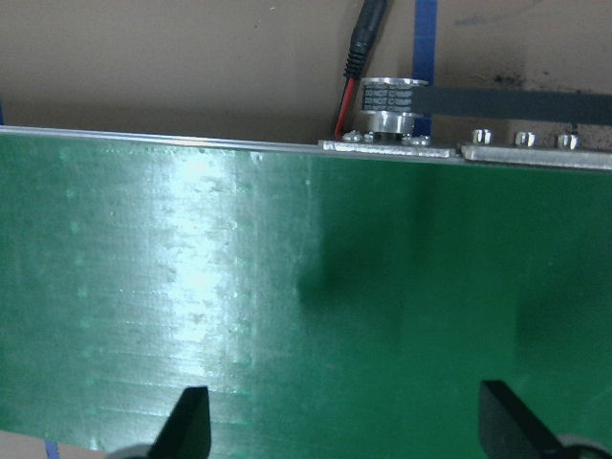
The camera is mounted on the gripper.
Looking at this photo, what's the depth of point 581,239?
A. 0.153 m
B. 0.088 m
A
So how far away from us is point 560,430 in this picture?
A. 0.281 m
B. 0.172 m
B
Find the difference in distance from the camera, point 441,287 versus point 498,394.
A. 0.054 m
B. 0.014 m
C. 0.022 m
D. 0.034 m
D
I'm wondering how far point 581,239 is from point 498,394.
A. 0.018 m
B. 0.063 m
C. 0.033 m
B
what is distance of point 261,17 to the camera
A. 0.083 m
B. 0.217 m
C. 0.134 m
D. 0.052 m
B
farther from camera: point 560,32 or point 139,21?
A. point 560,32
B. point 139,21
B
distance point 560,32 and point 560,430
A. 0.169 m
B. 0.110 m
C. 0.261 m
A
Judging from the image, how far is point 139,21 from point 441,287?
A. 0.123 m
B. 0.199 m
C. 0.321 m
B
